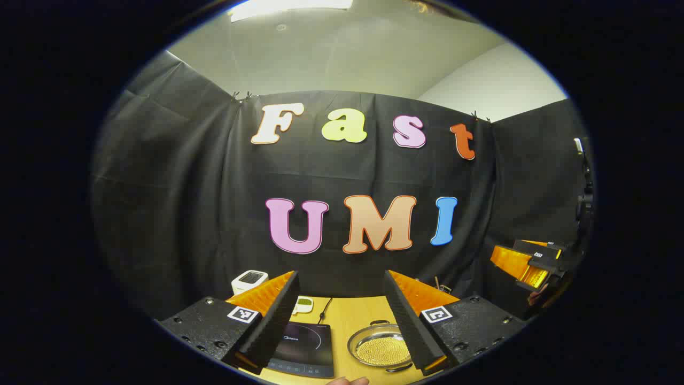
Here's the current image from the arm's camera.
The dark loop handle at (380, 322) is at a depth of 518 mm.
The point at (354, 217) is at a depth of 760 mm.
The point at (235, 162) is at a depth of 777 mm.
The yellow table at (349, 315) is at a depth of 585 mm.
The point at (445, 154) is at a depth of 788 mm.
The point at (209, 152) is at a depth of 702 mm.
